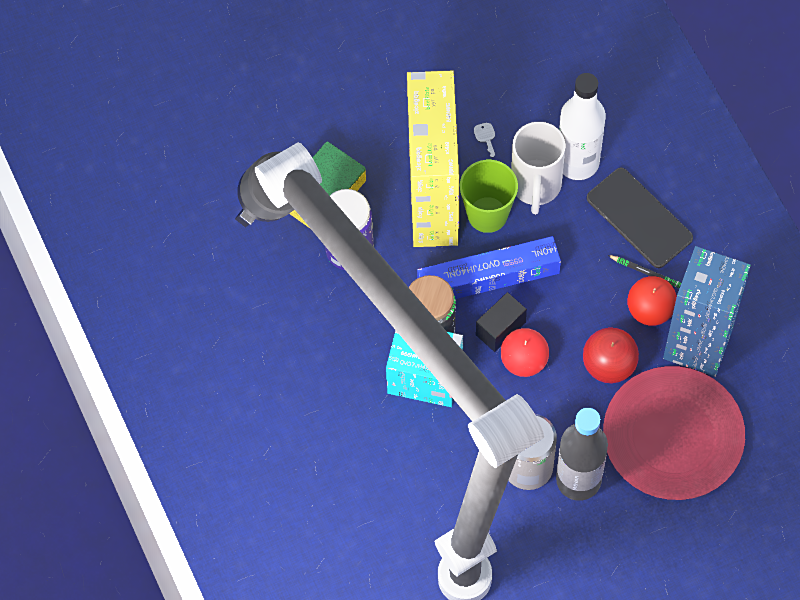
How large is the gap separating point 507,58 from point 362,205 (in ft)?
1.24

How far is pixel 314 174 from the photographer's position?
9.147 feet

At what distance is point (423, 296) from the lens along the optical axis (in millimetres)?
3219

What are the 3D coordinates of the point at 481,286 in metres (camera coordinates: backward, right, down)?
(-3.326, 0.110, -0.018)

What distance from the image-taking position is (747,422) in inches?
128.65

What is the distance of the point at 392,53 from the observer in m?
3.49

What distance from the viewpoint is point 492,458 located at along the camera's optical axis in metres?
2.48

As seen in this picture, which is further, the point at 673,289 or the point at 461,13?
the point at 461,13

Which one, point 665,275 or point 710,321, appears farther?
point 665,275

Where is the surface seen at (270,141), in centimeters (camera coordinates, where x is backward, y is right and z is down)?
(-344.2, -18.2, -22.2)

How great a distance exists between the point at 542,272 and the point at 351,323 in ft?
0.88

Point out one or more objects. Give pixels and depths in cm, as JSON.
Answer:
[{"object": "mug", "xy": [538, 163], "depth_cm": 341.7}]

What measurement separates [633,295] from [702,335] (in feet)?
0.46

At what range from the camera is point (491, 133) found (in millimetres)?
3437

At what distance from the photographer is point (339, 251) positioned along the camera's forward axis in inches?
105.94

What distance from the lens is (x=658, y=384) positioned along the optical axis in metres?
3.28

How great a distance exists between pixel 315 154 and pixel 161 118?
23.7 centimetres
